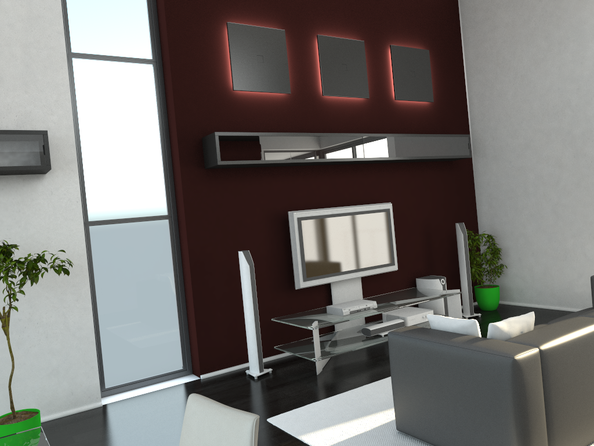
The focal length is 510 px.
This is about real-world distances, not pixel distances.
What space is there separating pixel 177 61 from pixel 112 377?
2979 mm

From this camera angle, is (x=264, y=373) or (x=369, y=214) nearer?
(x=264, y=373)

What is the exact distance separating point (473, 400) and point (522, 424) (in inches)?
10.4

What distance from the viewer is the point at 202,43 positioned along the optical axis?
16.4ft

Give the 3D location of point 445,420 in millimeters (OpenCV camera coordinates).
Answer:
(837, 1115, 2904)

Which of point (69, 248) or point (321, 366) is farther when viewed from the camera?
point (321, 366)

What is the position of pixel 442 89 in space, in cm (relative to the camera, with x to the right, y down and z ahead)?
(195, -178, 688)

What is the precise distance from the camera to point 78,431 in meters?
3.83

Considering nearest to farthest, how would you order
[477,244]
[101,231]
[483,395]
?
[483,395]
[101,231]
[477,244]

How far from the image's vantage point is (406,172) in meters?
6.46

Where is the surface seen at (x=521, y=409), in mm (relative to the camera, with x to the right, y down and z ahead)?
(1107, 921, 2540)

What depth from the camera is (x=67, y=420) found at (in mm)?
4098

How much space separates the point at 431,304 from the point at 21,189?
4.54 m

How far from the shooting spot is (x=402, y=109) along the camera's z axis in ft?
21.2

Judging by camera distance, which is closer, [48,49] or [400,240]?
[48,49]

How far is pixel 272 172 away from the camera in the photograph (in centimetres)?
539

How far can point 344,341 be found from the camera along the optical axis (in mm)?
5179

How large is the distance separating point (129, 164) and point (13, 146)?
1.11 meters

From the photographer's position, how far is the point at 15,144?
3.83 metres

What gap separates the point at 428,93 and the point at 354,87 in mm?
1254

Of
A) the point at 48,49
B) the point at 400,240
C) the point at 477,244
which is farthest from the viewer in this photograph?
the point at 477,244

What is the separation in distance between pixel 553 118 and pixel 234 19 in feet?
12.8

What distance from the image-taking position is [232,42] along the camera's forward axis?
513 centimetres
